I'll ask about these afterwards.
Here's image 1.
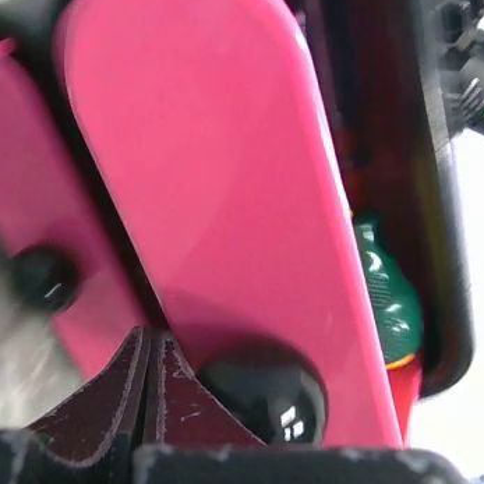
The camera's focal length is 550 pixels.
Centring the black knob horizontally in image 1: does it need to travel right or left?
Right.
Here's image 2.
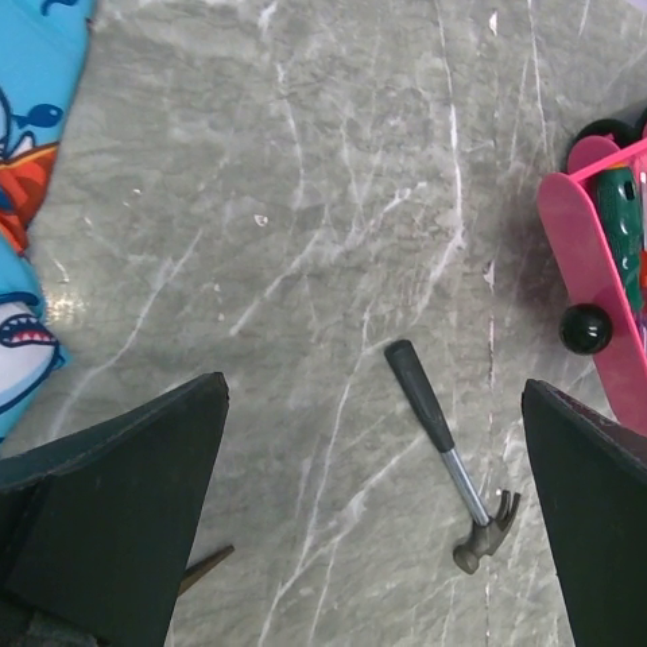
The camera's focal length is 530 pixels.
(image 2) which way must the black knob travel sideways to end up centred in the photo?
Left.
